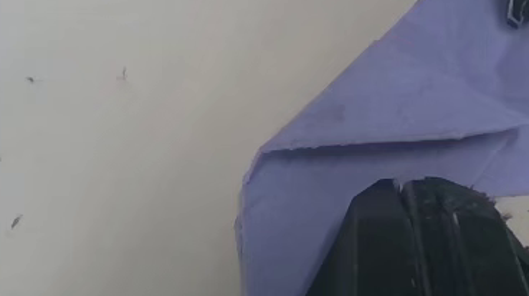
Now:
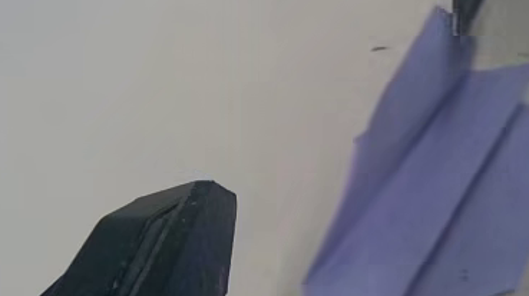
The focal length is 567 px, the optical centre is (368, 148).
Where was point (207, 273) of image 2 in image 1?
on the gripper
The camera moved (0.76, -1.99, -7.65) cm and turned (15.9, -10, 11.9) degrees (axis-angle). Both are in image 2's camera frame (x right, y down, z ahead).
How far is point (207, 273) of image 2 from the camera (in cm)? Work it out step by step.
In image 1: it moves with the camera, so can't triangulate
Estimated depth: about 8.4 cm
